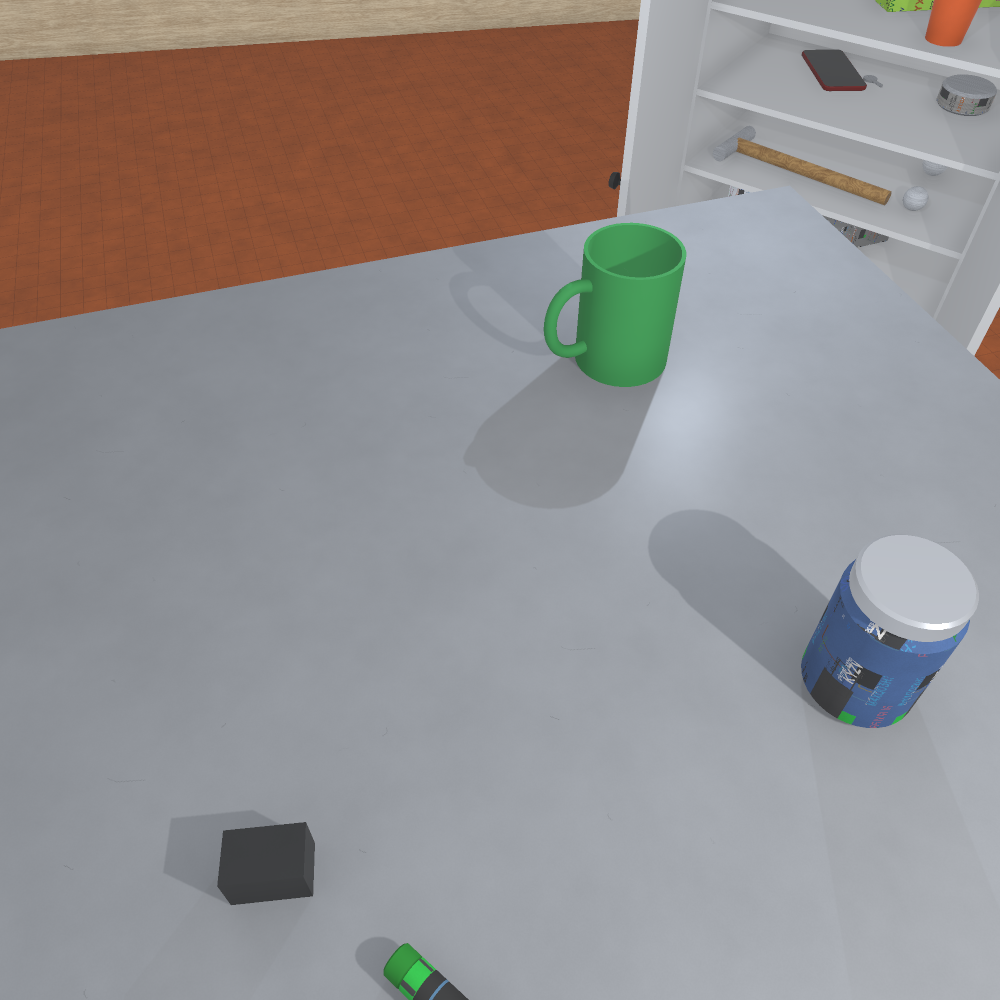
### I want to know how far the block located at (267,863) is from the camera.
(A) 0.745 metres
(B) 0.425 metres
B

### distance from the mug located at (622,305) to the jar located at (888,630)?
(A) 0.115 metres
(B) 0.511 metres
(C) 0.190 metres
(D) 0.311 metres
D

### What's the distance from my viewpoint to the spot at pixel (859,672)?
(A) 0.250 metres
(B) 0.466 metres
B

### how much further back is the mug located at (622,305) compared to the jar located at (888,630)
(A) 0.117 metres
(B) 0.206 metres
B

